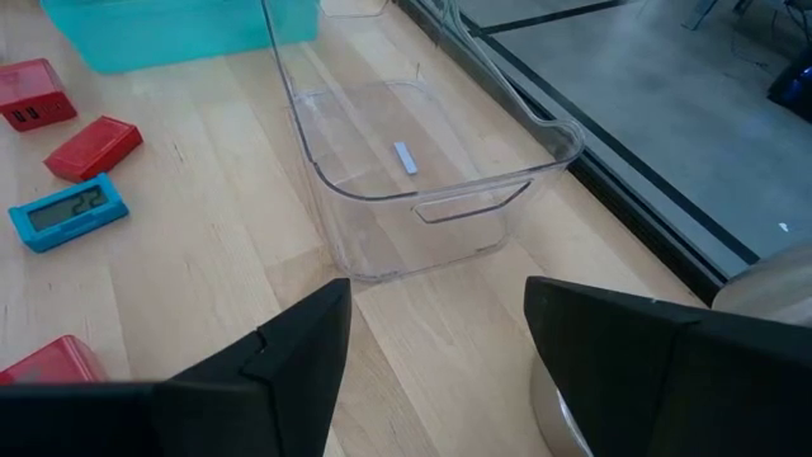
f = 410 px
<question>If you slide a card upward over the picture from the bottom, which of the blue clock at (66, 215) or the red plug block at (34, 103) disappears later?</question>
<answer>the red plug block</answer>
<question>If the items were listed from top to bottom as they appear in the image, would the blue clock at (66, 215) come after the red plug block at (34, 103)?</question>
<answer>yes</answer>
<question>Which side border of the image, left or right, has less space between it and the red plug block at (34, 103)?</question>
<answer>left</answer>
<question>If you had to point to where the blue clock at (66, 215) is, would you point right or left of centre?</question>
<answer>left</answer>
